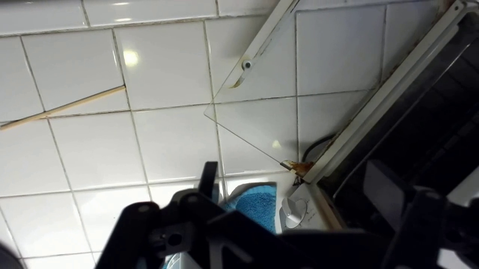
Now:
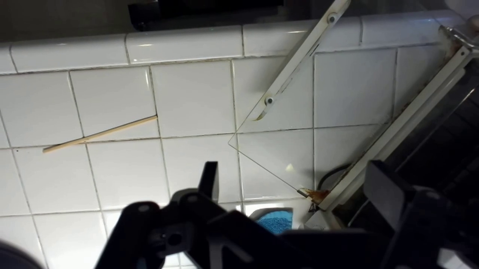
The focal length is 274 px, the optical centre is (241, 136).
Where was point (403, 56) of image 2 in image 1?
[393, 14]
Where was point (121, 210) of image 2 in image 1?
[93, 190]
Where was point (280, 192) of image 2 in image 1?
[263, 166]
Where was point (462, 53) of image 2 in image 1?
[456, 7]
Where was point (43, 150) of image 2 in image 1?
[1, 127]
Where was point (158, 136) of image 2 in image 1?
[128, 108]
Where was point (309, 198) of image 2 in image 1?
[293, 171]
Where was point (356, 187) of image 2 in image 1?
[341, 158]
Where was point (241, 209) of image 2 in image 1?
[222, 185]
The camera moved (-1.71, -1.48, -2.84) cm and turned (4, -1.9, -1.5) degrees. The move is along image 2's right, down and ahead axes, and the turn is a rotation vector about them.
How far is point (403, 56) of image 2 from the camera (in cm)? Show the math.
Match in image 1: (393, 14)
Lens distortion: small
Without the rotation = (393, 14) rotated by (-4, 1.9, 1.5) degrees = (404, 38)
Disparity in y = 38 - 56 = -18 px
Pixels from centre = 38 - 136 = -98 px
Depth = (focal length * move down - pixels from centre * move ahead) / disparity = (274 * (-1.48) - (-98) * (-2.84)) / (-18) = (-405.52 - 278.32) / (-18) = -683.84 / (-18) = 38.0 cm
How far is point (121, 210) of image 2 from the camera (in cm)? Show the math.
Match in image 1: (93, 190)
Lens distortion: small
Without the rotation = (93, 190) rotated by (-4, 1.9, 1.5) degrees = (101, 205)
Disparity in x = 101 - 121 = -20 px
Pixels from centre = 101 - 241 = -140 px
Depth = (focal length * move right - pixels from centre * move ahead) / disparity = (274 * (-1.71) - (-140) * (-2.84)) / (-20) = (-468.54 - 397.6) / (-20) = -866.14 / (-20) = 43.3 cm
